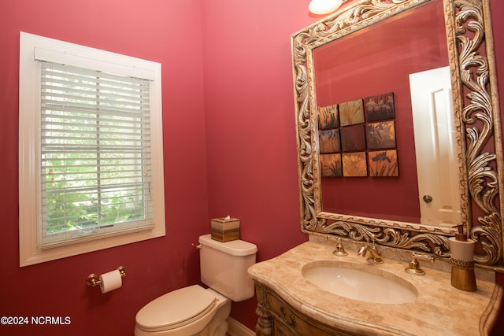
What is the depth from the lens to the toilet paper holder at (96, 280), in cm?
146.4
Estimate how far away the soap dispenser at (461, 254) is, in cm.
73.8
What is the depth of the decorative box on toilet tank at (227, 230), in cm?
169.0
